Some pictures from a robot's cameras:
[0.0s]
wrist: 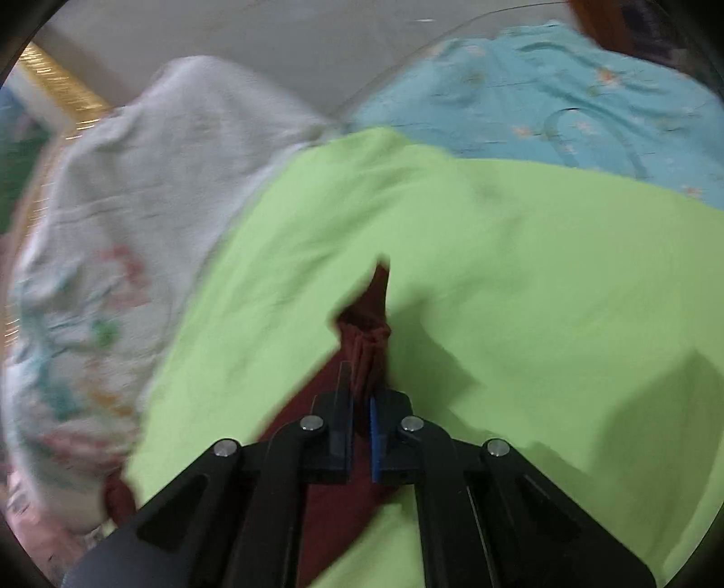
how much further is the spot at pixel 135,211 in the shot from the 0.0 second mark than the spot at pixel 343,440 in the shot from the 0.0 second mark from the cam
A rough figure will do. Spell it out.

twenty-six centimetres

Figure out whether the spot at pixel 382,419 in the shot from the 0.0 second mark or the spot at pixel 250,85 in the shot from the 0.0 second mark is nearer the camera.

the spot at pixel 382,419 in the shot from the 0.0 second mark

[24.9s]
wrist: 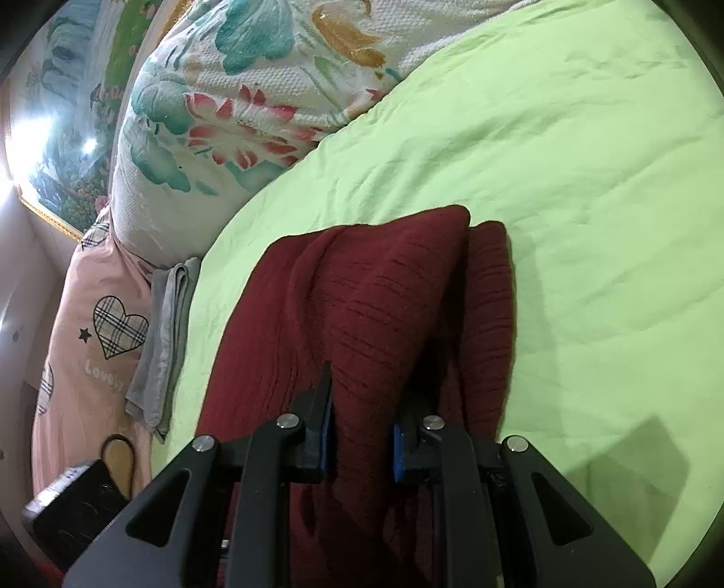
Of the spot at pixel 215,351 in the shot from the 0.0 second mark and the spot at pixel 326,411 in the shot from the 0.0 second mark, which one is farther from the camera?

the spot at pixel 215,351 in the shot from the 0.0 second mark

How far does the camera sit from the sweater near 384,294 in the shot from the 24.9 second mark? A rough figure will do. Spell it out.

ten centimetres

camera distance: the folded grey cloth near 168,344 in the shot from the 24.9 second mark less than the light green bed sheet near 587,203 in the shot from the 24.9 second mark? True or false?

false

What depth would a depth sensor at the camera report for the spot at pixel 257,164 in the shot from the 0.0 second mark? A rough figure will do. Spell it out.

thirty-eight centimetres

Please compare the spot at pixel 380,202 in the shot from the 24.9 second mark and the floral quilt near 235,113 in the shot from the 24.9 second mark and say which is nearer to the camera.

the spot at pixel 380,202 in the shot from the 24.9 second mark

